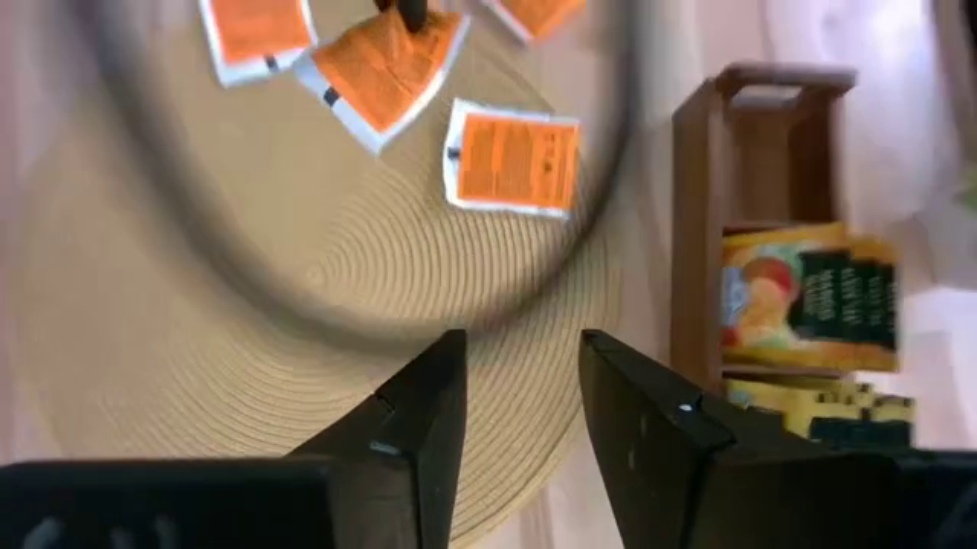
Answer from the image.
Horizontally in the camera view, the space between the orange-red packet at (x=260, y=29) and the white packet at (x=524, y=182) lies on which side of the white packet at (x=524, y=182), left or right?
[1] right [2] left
2
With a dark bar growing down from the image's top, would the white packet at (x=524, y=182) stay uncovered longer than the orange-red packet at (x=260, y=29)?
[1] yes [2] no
1
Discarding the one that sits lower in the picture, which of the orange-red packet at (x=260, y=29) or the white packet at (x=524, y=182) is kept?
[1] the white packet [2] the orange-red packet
2
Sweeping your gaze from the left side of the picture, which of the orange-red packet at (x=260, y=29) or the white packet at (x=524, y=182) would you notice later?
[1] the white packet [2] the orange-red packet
1
